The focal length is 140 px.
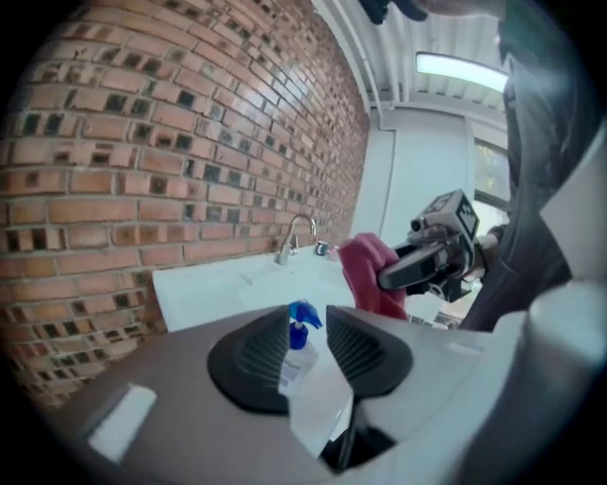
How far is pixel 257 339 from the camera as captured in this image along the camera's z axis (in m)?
0.069

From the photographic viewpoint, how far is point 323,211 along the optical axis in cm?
103.8

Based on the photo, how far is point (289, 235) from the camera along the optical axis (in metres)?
0.639

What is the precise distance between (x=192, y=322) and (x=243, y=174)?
1.510 feet

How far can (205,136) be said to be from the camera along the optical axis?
0.997 feet

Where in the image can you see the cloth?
(368, 274)

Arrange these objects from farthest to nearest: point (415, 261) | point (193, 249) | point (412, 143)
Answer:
point (412, 143)
point (193, 249)
point (415, 261)

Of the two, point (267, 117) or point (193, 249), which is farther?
point (267, 117)

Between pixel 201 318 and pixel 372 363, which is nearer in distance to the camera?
pixel 372 363

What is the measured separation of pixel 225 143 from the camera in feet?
1.177

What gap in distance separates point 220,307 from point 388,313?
380mm

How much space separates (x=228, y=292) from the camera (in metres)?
0.389

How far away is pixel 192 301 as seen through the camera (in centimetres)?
29.8

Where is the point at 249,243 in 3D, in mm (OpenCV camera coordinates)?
(-221, 20, 559)

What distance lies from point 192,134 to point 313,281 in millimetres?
696

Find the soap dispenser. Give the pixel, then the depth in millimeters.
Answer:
[300,332], 156 millimeters

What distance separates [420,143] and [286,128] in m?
1.822

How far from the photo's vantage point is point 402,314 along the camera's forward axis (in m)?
0.141

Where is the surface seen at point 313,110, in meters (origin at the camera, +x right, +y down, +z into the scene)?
(0.049, -0.706, 0.626)
